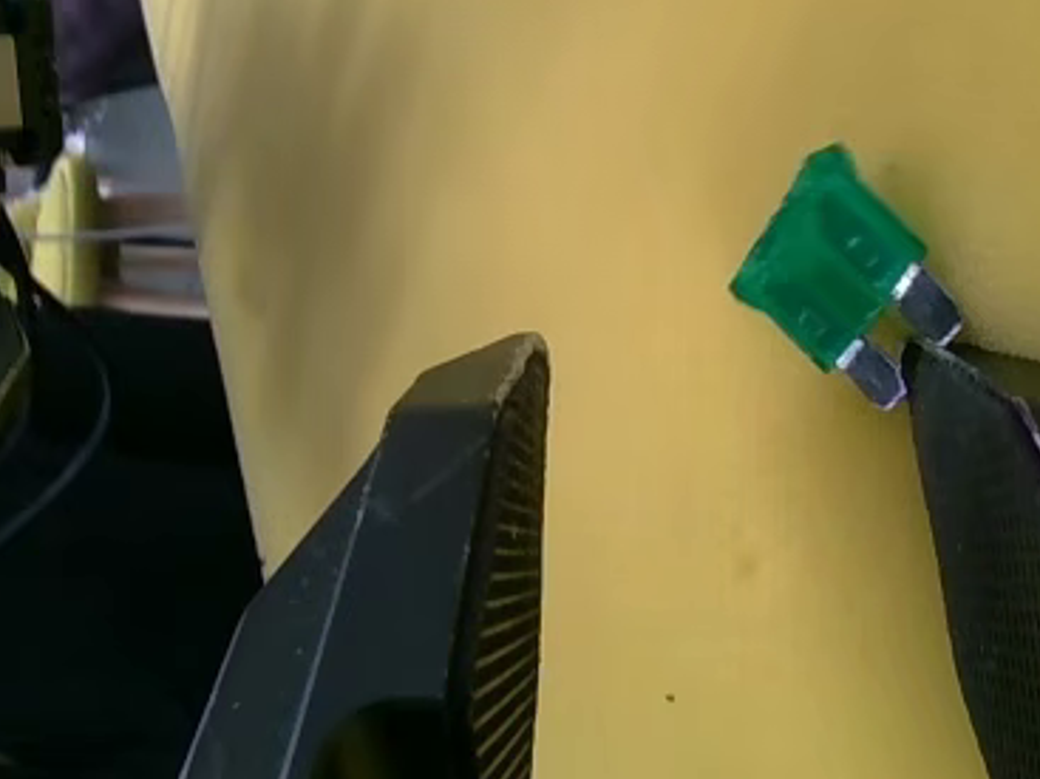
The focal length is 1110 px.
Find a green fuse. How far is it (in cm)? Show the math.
Location: (834, 262)
Edge pixels: (777, 212), (936, 344)
Size in the image = √((936 - 777)² + (344 - 212)²) = 207 px
Actual size ≈ 1.8 cm
Depth = focal length × actual size / size in the image = 1110 × 1.8 / 207 = 9.7 cm
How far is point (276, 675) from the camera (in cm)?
6.1
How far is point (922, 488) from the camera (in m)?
0.098
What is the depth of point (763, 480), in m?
0.113
